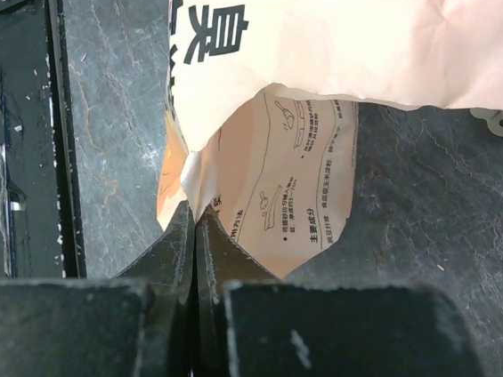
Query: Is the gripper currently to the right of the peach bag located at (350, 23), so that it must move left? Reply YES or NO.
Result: NO
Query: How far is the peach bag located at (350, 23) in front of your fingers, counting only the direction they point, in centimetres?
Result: 2.4
